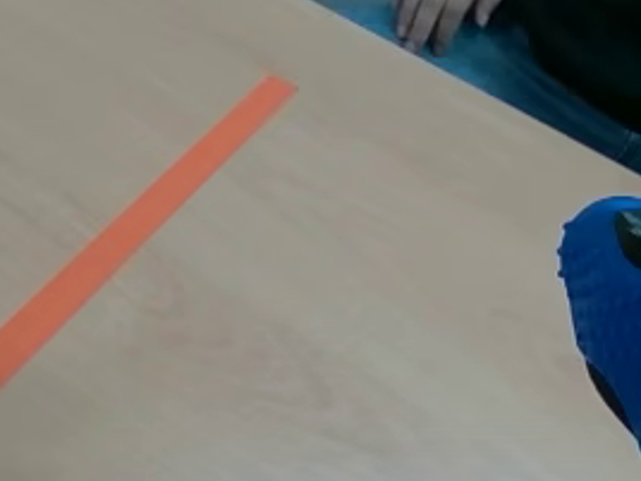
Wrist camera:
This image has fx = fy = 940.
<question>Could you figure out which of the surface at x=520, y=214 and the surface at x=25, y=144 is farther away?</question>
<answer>the surface at x=520, y=214</answer>
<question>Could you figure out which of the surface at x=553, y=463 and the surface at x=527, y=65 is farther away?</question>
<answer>the surface at x=527, y=65</answer>
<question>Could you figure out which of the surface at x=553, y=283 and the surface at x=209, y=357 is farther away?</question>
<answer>the surface at x=553, y=283</answer>
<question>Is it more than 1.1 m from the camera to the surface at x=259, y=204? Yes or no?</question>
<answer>no</answer>
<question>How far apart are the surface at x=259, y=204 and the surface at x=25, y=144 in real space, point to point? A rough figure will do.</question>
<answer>0.13 m</answer>
